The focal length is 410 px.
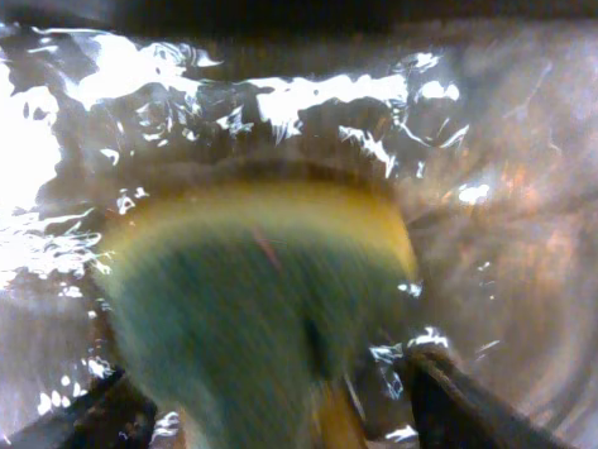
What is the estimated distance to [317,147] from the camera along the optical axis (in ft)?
0.273

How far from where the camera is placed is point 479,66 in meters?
0.085

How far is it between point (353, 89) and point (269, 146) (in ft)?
0.066

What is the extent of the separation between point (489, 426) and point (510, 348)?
0.138 feet

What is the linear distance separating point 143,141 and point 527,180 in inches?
3.22

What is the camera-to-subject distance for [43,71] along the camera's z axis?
0.255 feet

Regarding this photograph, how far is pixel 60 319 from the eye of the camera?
0.284 ft

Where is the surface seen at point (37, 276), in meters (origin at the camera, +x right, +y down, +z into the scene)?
(-0.056, 0.011, 0.085)

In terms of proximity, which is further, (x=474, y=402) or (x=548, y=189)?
(x=548, y=189)

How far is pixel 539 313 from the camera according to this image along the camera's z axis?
97 mm

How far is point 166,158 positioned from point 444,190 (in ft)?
0.191

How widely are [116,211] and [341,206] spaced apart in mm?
45

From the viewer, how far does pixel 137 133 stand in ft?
0.262

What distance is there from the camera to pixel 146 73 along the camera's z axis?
0.079 metres

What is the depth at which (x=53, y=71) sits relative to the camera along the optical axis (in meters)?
0.078

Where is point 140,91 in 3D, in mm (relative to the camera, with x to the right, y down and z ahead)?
(-31, -26, 79)

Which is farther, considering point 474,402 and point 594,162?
point 594,162

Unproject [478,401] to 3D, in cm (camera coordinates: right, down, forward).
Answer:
(3.0, 2.9, 6.9)

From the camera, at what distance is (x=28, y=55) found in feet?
0.252

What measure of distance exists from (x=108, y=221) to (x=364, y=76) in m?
0.059
